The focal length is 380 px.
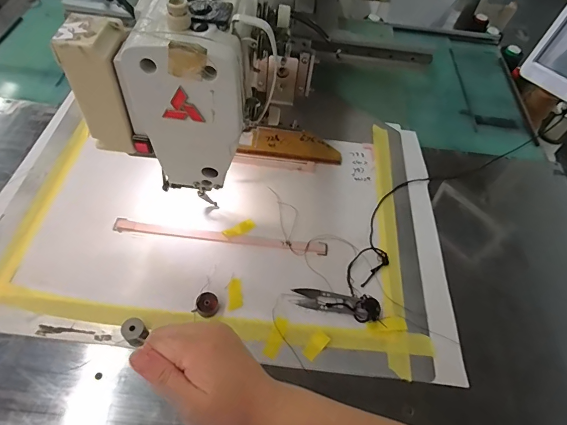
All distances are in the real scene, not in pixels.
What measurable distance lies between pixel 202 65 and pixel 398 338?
0.353 meters

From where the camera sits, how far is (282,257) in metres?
0.487

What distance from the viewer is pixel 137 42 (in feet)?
0.988

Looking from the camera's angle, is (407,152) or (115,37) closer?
(115,37)

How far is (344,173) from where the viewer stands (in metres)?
0.572

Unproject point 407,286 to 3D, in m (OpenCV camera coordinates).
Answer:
(0.152, 0.091, 0.480)

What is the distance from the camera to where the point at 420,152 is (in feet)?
1.990

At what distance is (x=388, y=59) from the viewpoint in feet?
2.233

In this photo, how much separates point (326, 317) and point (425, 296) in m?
0.129

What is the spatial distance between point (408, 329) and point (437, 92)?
1.470 ft

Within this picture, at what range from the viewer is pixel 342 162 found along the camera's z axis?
1.917 ft

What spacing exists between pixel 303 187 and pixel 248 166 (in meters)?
0.085

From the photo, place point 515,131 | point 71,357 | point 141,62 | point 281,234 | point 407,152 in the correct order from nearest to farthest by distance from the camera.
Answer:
point 141,62, point 71,357, point 281,234, point 407,152, point 515,131

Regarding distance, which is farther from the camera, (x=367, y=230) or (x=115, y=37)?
(x=367, y=230)

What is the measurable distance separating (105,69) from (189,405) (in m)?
0.272

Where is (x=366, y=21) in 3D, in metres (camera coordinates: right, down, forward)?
(0.181, -0.415, 0.827)

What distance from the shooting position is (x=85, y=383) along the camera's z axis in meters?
0.391

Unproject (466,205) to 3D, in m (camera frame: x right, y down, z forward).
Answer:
(0.267, -0.011, 0.567)

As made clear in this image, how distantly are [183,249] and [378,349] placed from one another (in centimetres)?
26.1

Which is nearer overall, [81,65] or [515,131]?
[81,65]

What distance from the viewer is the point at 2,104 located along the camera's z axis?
601mm

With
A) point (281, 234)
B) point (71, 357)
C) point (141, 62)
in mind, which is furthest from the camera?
point (281, 234)

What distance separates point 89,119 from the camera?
1.204 ft
